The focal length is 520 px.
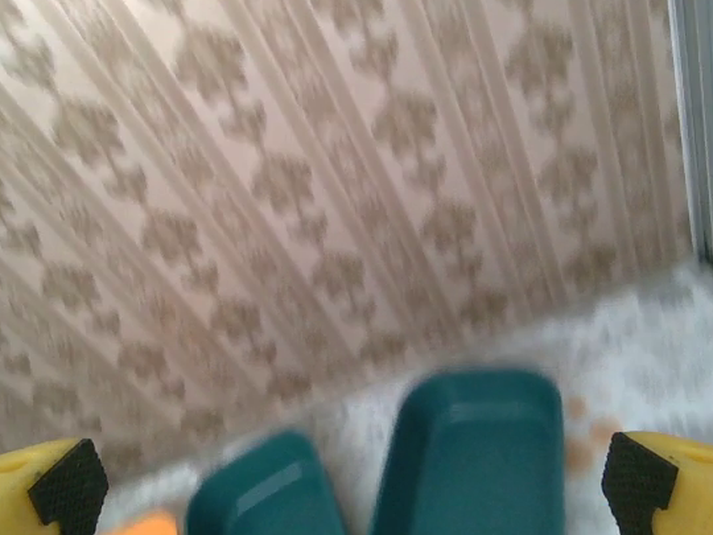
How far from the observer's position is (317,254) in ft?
1.95

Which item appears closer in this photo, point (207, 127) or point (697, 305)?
point (207, 127)

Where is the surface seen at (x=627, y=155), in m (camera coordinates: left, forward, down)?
(-0.294, 0.558, -0.122)

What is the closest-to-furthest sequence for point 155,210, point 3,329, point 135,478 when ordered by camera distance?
point 155,210 < point 3,329 < point 135,478

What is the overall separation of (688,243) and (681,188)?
0.08 metres

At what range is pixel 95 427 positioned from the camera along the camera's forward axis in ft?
2.36

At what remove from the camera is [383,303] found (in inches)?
25.27

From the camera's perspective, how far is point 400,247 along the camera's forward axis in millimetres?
599

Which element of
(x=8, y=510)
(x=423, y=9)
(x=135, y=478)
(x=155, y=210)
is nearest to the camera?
(x=8, y=510)

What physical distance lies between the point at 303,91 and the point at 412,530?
437 mm

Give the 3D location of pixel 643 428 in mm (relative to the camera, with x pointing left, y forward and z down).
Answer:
(-272, 489, 152)

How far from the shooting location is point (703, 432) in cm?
46.3

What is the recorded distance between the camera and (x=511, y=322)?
26.42 inches

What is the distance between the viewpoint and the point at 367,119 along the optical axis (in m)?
0.51

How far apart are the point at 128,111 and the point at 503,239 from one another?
424 mm

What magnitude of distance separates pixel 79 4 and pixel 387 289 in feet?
1.39

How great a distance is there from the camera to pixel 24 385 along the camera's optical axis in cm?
66.6

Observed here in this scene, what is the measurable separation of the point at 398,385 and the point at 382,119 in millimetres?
333

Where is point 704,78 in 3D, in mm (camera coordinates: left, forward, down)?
(-332, 490, -180)

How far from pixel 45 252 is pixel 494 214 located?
1.650ft

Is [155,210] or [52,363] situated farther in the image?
[52,363]

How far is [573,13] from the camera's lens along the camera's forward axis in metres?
0.47

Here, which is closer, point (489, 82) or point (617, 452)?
point (617, 452)
